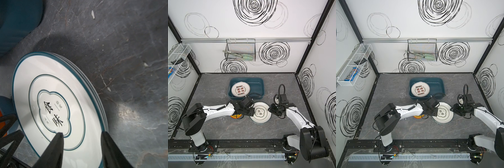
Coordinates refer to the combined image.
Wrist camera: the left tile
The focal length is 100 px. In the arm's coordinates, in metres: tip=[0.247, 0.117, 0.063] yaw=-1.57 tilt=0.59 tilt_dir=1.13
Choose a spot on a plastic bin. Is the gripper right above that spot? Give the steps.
Plastic bin: at (10, 26)
Where the gripper would land: (91, 122)
Gap right in the image ≈ -0.109 m
Gap up in the image ≈ 0.109 m
Image right, in the arm's axes = (cos(yaw), sin(yaw)) = (cos(-1.57), sin(-1.57)) = (0.001, -1.000)
Image up, in the arm's axes = (-sin(yaw), cos(yaw)) = (1.000, 0.001)
Move = gap right * image right + gap up * image up = -0.109 * (0.001, -1.000) + 0.109 * (1.000, 0.001) = (0.109, 0.109) m
Goal = tip + move = (0.247, 0.117) + (0.109, 0.109) = (0.356, 0.226) m
Length of the move = sqrt(0.109^2 + 0.109^2) = 0.154 m
Lined up (within 0.02 m)? 0.154 >= 0.02, so no
